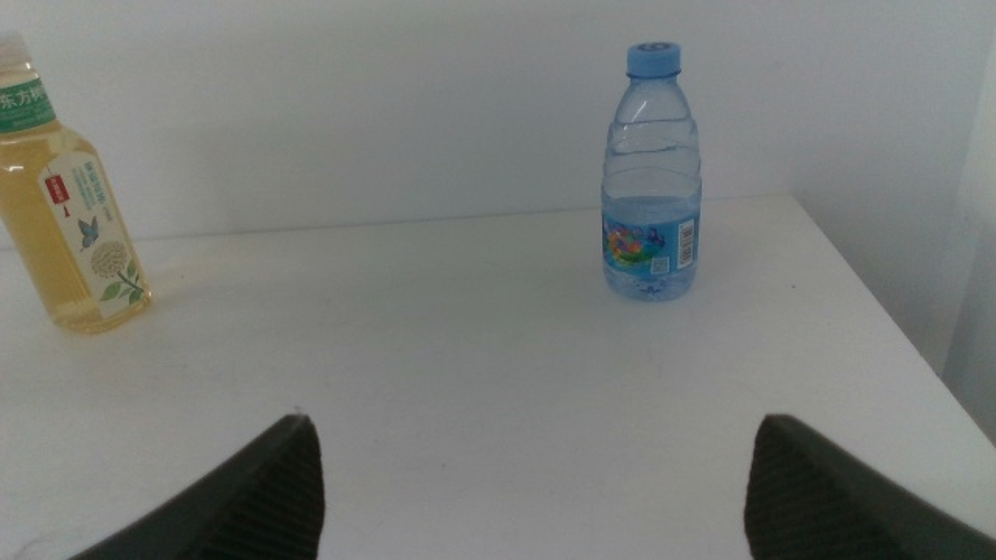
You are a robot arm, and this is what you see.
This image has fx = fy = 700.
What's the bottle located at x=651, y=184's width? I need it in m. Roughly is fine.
Somewhere near 0.06m.
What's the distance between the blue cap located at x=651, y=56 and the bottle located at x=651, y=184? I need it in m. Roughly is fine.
Best guess: 0.08m.
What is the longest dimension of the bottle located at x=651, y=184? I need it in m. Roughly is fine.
About 0.17m, I think.
